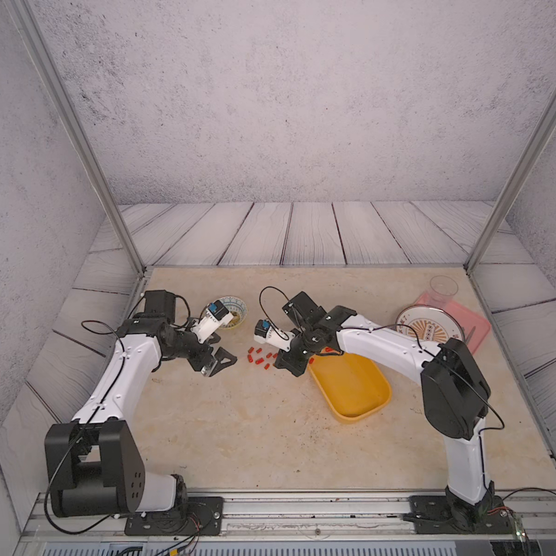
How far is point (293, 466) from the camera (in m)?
0.819
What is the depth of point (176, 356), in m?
0.718
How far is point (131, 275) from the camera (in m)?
1.253
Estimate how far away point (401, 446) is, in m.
0.844
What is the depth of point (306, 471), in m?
0.808
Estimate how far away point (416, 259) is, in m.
1.265
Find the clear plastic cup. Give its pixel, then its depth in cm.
(444, 289), 110.3 cm
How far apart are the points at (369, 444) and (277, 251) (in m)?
0.677
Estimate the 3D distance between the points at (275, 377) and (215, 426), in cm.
20.1
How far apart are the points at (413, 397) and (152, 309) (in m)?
0.690
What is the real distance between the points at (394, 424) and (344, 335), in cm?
39.3
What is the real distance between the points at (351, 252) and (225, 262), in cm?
45.2
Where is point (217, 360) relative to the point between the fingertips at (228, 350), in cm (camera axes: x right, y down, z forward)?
-0.6, 0.5, -9.7
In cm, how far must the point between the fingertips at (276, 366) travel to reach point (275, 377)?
10.0
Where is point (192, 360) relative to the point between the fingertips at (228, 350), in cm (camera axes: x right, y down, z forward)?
-6.6, 0.8, -7.9
